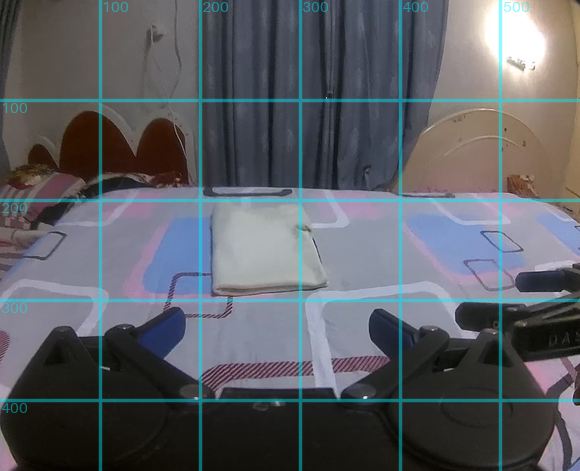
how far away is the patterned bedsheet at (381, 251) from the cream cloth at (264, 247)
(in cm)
22.8 cm
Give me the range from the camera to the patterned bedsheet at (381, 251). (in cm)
53.8 cm
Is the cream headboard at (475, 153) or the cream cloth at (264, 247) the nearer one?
The cream cloth
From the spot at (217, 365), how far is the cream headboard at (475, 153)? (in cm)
204.4 cm
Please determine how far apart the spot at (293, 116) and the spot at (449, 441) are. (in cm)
159.7 cm
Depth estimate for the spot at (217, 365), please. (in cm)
30.8 cm
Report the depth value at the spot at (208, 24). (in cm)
114.8 cm
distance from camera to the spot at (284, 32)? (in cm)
121.8 cm
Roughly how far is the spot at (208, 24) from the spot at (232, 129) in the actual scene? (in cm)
62.5 cm
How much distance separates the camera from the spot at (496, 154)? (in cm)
161.3 cm
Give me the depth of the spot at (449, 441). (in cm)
3.9 cm
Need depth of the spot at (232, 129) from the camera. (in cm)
143.5 cm
